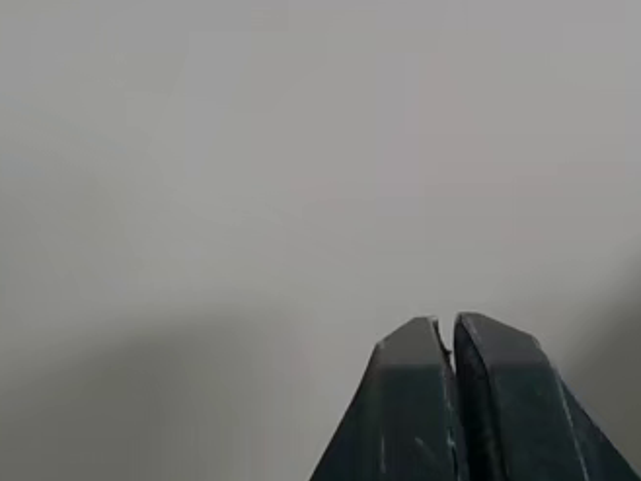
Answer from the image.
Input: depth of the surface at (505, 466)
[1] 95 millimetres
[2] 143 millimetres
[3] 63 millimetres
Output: [3]
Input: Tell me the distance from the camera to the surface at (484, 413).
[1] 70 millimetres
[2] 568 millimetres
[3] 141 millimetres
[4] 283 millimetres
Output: [1]
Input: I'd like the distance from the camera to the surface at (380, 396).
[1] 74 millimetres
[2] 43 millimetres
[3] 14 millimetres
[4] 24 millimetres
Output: [1]
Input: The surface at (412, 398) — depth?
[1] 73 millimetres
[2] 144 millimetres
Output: [1]
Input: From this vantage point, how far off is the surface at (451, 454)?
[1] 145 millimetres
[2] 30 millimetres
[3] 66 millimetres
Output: [3]
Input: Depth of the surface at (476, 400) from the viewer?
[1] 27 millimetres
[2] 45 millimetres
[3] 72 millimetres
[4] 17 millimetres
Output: [3]
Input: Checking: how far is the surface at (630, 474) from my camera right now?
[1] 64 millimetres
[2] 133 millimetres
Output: [1]
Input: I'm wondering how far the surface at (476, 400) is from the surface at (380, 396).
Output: 9 millimetres
